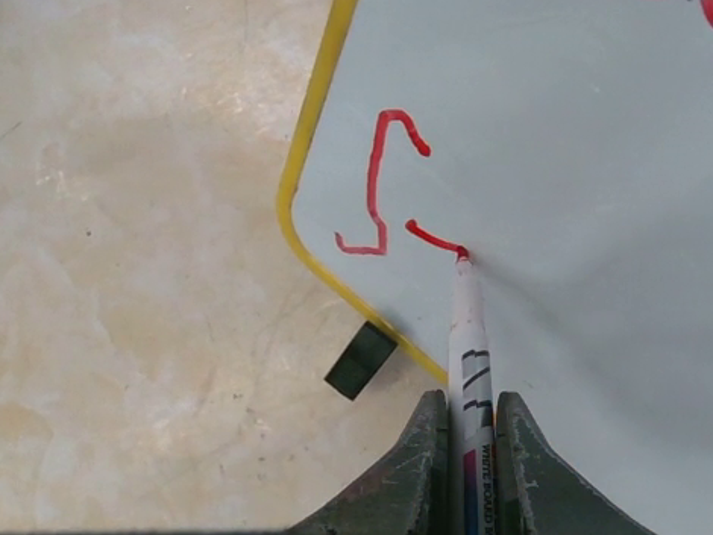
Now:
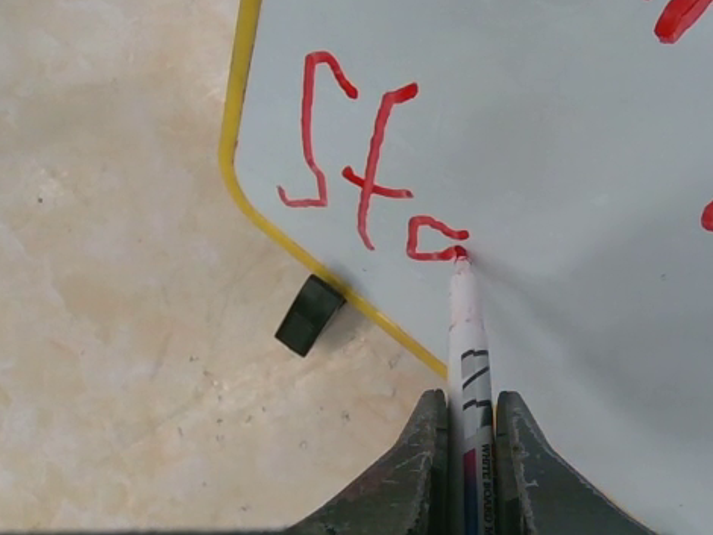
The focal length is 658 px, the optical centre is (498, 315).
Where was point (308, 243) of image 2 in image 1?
[362, 289]
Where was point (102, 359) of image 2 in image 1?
[145, 395]
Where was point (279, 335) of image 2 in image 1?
[329, 379]
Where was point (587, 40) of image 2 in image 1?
[679, 119]
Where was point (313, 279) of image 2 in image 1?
[368, 326]
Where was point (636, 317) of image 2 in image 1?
[701, 381]
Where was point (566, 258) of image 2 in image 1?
[634, 321]
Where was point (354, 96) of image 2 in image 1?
[426, 154]
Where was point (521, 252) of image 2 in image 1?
[586, 312]
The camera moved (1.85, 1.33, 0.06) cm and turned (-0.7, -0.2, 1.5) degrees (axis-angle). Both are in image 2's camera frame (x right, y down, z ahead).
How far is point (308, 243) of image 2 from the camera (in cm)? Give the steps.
Same point in image 1: (362, 289)
Lens distortion: small
Corrected for the turn = (362, 289) rotated by (0.7, 0.2, -1.5) degrees = (364, 285)
Parallax in x = 364 - 308 = 56 px
Pixels from centre = 364 - 498 = -134 px
Depth = (focal length · move right - pixels from centre · move ahead) / parallax = (658 · 1.85 - (-134) · 0.06) / 56 = (1217.3 - (-8.04)) / 56 = 1225.34 / 56 = 21.9 cm
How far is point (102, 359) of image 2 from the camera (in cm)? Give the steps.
Same point in image 1: (145, 395)
Lens distortion: small
Corrected for the turn = (145, 395) rotated by (0.7, 0.2, -1.5) degrees = (151, 396)
Parallax in x = 151 - 102 = 49 px
Pixels from centre = 151 - 498 = -347 px
Depth = (focal length · move right - pixels from centre · move ahead) / parallax = (658 · 1.85 - (-347) · 0.06) / 49 = (1217.3 - (-20.82)) / 49 = 1238.12 / 49 = 25.3 cm
